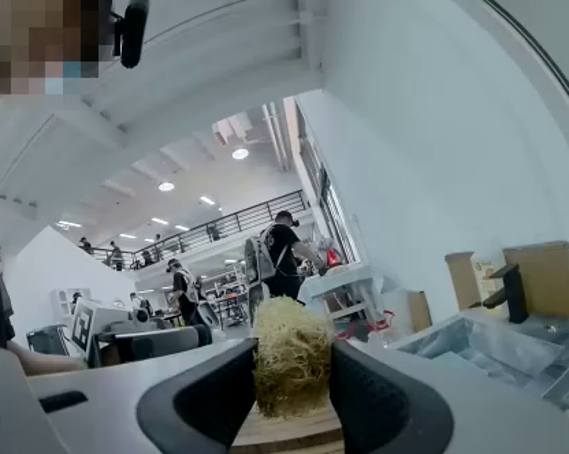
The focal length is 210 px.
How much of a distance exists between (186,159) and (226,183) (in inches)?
54.84

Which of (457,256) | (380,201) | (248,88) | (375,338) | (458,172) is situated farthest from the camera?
(248,88)

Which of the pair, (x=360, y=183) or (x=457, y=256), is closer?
(x=457, y=256)

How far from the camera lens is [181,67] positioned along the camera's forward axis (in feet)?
4.61

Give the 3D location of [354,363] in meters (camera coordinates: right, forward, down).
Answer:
(0.027, 0.068, 0.053)

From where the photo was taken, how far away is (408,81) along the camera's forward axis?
0.73m

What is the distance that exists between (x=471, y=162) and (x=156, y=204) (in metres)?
7.02

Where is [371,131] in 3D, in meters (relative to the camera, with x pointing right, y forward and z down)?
(0.576, 1.272, -0.650)

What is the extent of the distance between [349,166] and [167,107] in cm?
184.8

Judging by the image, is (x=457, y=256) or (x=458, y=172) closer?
(x=458, y=172)

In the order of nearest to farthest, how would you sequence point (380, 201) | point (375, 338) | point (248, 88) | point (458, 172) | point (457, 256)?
1. point (458, 172)
2. point (457, 256)
3. point (375, 338)
4. point (380, 201)
5. point (248, 88)

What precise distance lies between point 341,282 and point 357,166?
3.354ft

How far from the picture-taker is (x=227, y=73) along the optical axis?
1626 mm

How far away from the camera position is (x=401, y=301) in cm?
130.4

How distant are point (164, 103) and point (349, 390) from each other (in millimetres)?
2310

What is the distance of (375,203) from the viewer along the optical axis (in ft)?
5.21

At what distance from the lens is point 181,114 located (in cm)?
173.3

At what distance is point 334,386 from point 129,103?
2.32 m

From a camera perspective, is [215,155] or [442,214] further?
[215,155]

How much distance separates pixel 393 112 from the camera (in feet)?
3.11

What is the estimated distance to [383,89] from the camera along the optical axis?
0.94 metres

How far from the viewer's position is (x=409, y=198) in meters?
1.06

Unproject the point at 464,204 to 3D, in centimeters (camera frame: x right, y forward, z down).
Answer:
(70.0, 64.8, -10.1)
